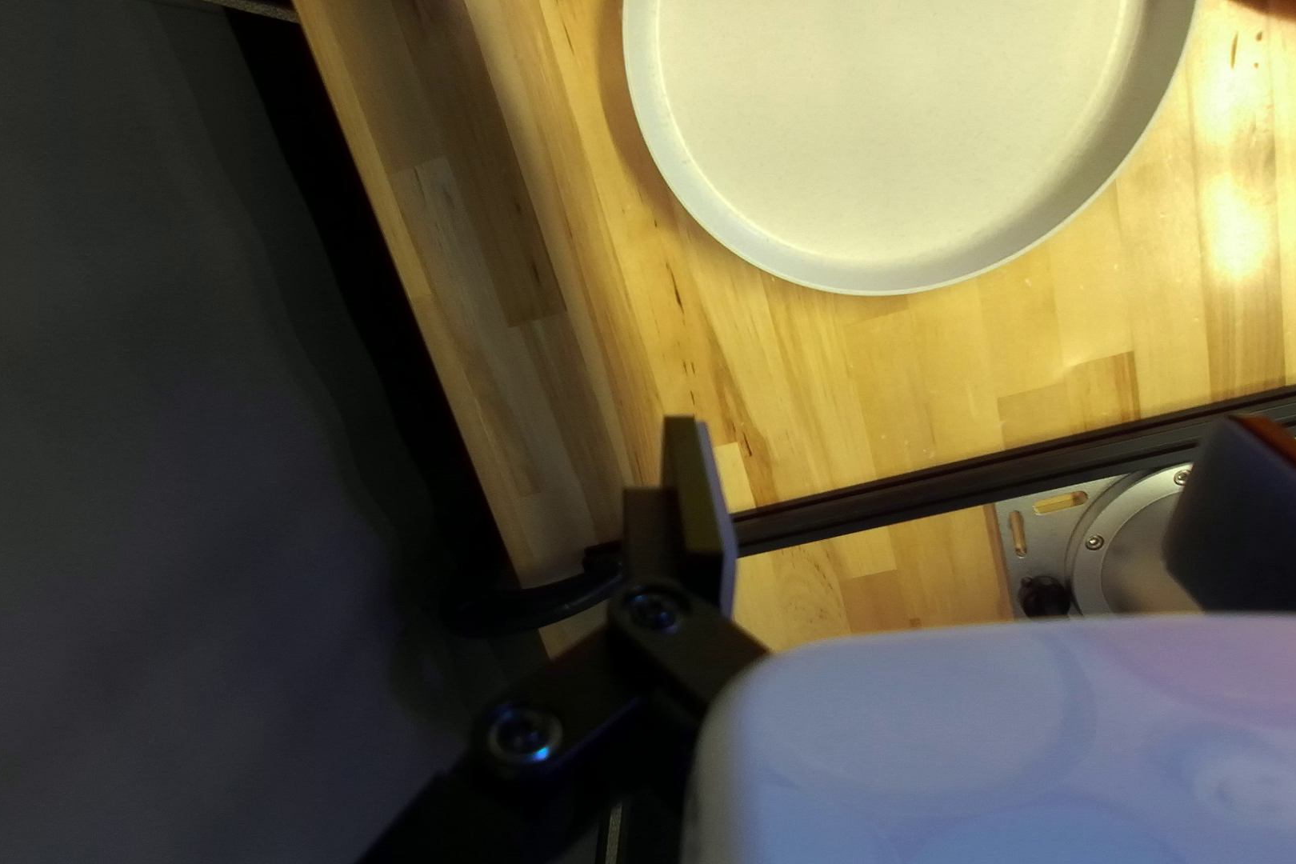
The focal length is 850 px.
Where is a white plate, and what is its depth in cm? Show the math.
Position in the image: (887, 136)
Endpoints: (649, 147), (1134, 147)
Apparent span = 1134 - 649 = 485 px
Actual span ≈ 22.9 cm
Depth = focal length · actual span / apparent span = 850 · 22.9 / 485 = 40.1 cm
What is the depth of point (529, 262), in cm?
45.9
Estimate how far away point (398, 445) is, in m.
0.647
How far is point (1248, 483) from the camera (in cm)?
13.2
